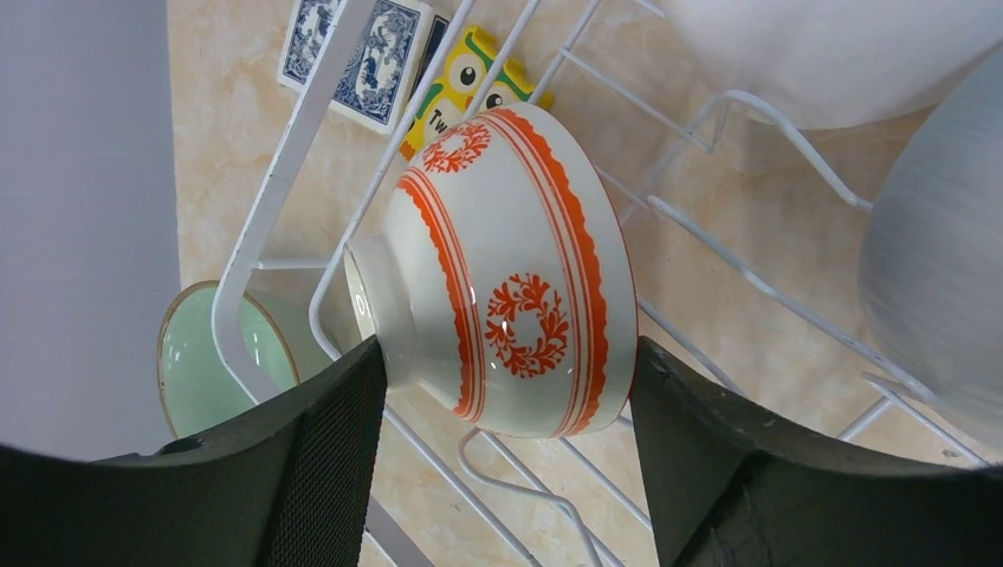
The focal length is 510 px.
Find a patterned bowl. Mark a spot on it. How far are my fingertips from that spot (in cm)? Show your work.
Where the fingertips would meet: pixel (510, 350), depth ~ 14.9 cm
Patterned bowl: pixel (492, 282), depth ~ 12.2 cm
Forward = object depth - fingertip depth = 12.2 - 14.9 = -2.7 cm
Right of the fingertips ~ -0.4 cm
Down from the fingertips ~ -1.9 cm
Distance = sqrt(forward**2 + right**2 + down**2) = sqrt((-2.7)**2 + (-0.4)**2 + (-1.9)**2) = 3.3 cm
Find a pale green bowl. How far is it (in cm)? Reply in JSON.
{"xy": [204, 398], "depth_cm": 29.6}
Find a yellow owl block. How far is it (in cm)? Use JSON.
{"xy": [471, 56], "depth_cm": 23.1}
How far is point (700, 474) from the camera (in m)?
0.094
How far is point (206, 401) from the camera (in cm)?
29.6
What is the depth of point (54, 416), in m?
0.365
